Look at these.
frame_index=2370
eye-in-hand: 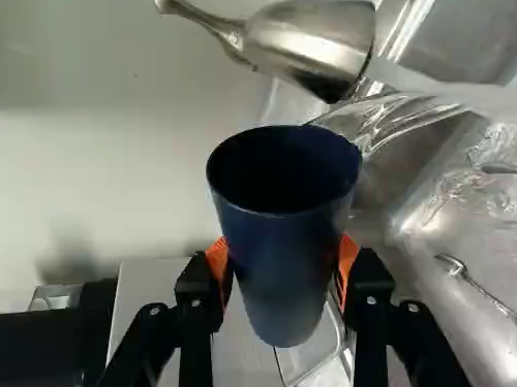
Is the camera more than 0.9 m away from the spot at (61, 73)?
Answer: Nope.
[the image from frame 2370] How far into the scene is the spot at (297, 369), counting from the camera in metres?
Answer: 0.451 m.
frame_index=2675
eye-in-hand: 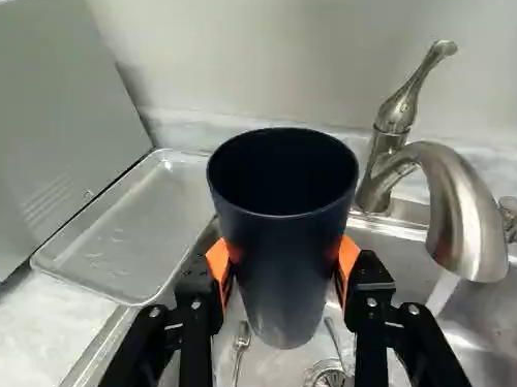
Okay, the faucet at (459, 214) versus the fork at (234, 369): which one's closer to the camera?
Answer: The faucet.
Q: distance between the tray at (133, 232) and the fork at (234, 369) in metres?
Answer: 0.303 m.
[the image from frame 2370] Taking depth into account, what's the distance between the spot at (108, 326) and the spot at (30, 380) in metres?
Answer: 0.120 m.
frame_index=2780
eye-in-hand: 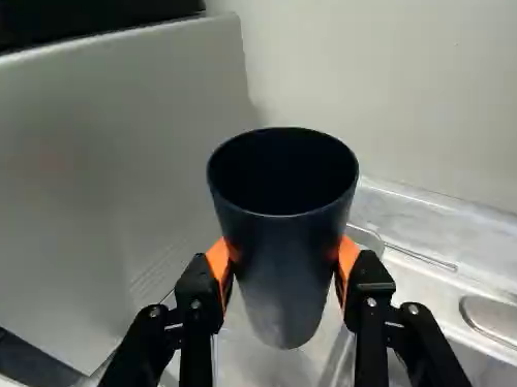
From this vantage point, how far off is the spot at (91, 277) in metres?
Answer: 0.247 m.
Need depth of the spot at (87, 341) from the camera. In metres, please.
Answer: 0.263 m.
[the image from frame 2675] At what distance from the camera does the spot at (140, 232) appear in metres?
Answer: 0.444 m.
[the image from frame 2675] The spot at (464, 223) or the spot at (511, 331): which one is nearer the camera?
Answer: The spot at (464, 223).
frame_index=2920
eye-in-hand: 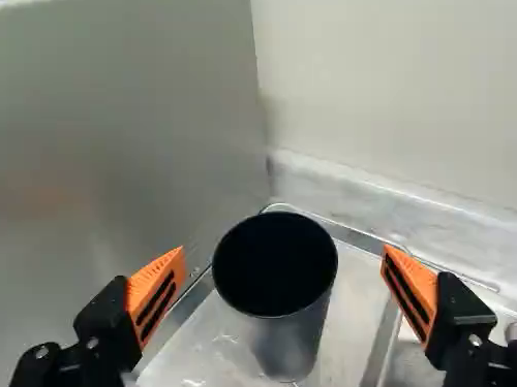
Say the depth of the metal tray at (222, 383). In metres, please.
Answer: 0.257 m.
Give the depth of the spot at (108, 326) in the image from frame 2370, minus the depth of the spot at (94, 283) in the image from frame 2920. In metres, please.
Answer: 0.271 m.
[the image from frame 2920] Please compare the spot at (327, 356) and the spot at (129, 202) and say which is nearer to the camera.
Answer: The spot at (129, 202).
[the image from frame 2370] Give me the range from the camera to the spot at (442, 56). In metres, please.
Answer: 0.294 m.
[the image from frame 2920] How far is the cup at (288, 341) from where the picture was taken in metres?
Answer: 0.168 m.
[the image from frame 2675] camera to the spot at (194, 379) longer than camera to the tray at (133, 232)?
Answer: Nope.
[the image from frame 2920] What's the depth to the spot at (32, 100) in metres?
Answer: 0.147 m.
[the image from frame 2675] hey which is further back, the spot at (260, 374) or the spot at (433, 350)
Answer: The spot at (260, 374).
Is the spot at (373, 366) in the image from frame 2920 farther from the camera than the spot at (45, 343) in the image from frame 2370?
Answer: Nope.
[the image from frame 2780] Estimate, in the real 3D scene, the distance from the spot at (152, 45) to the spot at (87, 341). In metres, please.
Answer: 0.295 m.
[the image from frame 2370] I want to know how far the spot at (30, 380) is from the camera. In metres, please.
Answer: 0.400 m.
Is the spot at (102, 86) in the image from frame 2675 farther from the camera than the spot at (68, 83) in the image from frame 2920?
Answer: Yep.
